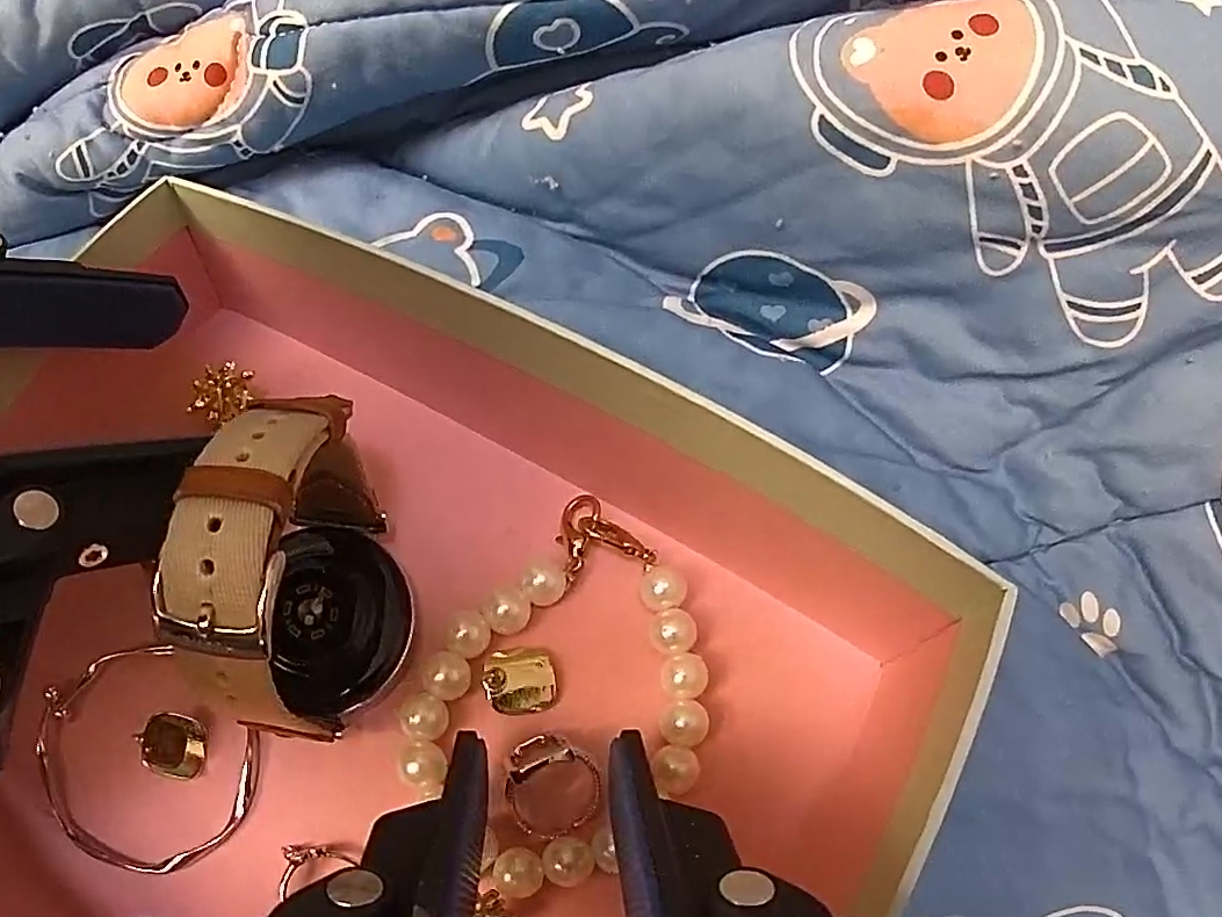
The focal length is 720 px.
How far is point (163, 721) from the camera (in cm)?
13.1
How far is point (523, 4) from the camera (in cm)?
13.8
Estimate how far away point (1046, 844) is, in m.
0.129
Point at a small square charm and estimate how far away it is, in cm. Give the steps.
Location: (517, 679)
Endpoints: (482, 685), (555, 677)
Apparent size = sqrt((555 - 482)^2 + (685 - 677)^2) = 73 px
True size: about 1.5 cm
Depth = focal length * true size / apparent size = 720 * 1.5 / 73 = 14.8 cm
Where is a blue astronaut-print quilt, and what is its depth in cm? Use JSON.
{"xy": [1019, 160], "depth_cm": 10.7}
